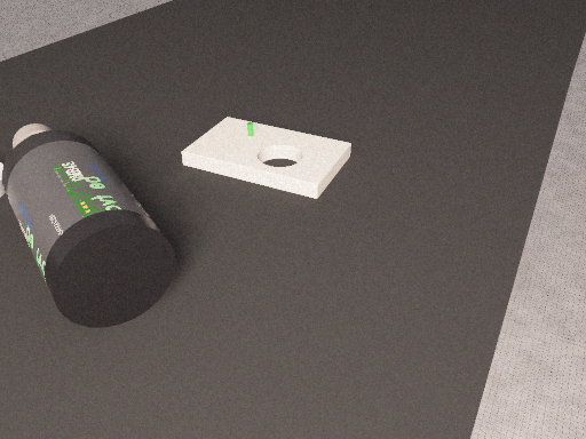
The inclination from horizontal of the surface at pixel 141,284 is 90°.
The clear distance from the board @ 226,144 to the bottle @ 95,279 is 0.07m.
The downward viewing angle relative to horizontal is 35°.
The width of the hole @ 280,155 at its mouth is 0.04m.
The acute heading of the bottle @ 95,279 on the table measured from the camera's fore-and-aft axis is 34°.
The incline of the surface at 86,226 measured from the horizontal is 14°.
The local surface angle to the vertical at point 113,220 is 79°.
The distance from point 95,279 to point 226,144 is 0.19m.
